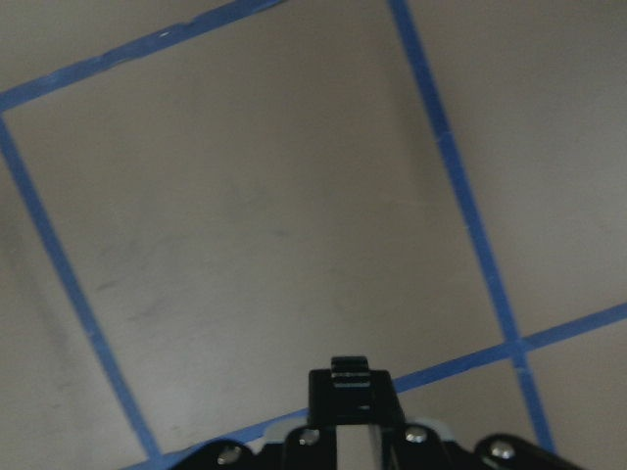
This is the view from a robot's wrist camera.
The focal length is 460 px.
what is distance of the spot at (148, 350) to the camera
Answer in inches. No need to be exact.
That's 11 in.
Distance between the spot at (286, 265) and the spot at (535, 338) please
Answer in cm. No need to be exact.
Approximately 16 cm.
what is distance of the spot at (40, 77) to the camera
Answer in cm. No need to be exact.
Somewhere near 26 cm.
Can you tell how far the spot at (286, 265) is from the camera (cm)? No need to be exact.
Depth: 27 cm.
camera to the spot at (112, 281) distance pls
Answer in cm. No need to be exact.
Maybe 28 cm.
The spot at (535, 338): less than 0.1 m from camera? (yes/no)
no
